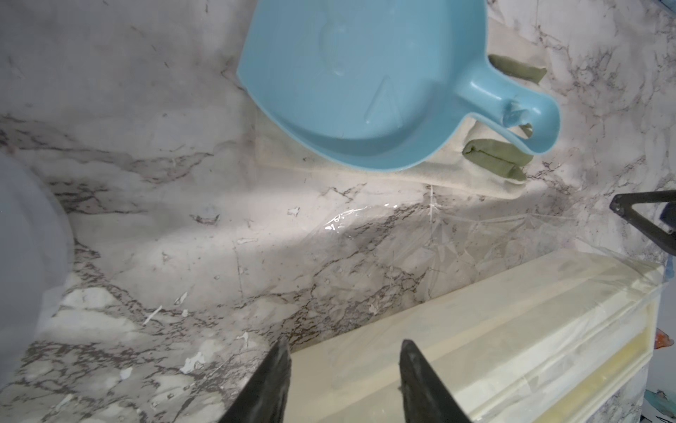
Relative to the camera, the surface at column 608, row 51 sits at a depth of 28.6 cm.
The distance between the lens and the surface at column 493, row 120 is 16.2 cm.
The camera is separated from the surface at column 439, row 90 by 16.2 cm.
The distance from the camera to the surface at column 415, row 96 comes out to 16.2 cm.
